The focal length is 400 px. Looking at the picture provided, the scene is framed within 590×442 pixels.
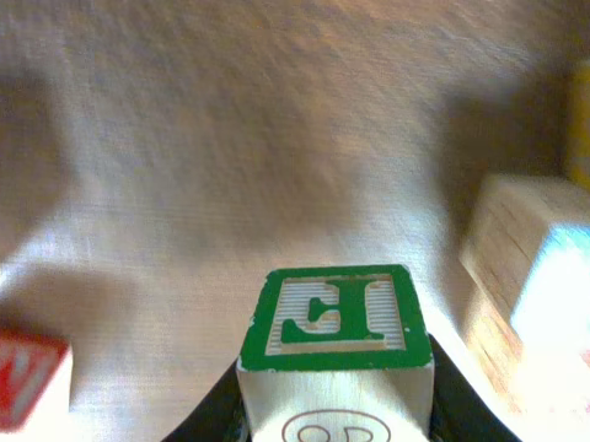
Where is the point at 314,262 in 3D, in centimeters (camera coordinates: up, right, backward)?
(-1.2, 0.6, -11.5)

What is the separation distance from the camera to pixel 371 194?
0.105 metres

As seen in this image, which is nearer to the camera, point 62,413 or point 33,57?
point 33,57

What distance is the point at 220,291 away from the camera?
0.118 metres

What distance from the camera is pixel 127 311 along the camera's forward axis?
12.1cm

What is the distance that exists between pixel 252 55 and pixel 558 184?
83mm

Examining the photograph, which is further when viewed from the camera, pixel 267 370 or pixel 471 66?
pixel 471 66

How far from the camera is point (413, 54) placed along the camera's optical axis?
0.292 ft

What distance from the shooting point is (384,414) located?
0.067 m

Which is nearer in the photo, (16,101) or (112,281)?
(16,101)

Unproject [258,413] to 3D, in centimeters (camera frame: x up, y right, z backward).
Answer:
(-3.3, -0.6, -7.0)

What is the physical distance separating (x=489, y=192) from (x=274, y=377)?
0.075 meters

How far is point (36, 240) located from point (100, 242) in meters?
0.016

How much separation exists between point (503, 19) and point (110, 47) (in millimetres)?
86

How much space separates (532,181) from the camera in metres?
0.100

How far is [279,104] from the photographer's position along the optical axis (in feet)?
0.309

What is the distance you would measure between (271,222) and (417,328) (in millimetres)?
51

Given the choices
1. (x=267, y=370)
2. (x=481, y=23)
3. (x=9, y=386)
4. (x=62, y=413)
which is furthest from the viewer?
(x=62, y=413)

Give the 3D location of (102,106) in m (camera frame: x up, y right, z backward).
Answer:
(0.026, -0.043, -0.093)

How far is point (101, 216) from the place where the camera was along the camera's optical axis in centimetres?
10.6

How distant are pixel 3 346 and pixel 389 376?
110 mm

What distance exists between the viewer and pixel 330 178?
10.3 centimetres

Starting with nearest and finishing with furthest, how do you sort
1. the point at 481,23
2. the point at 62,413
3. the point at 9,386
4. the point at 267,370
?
the point at 267,370 → the point at 481,23 → the point at 9,386 → the point at 62,413
